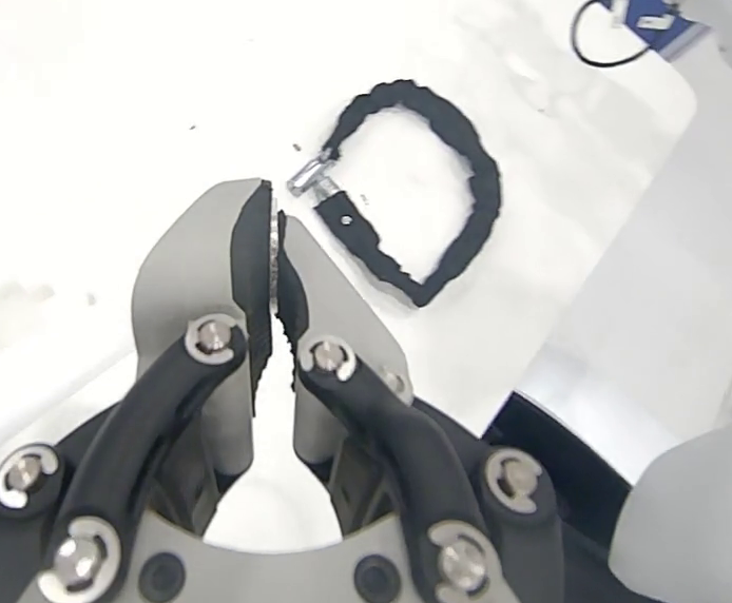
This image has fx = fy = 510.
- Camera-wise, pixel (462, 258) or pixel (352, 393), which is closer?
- Pixel (352, 393)
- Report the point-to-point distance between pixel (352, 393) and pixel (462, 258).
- 15.9 inches
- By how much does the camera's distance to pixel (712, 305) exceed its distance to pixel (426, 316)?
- 40.6 inches
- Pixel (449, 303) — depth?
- 18.9 inches
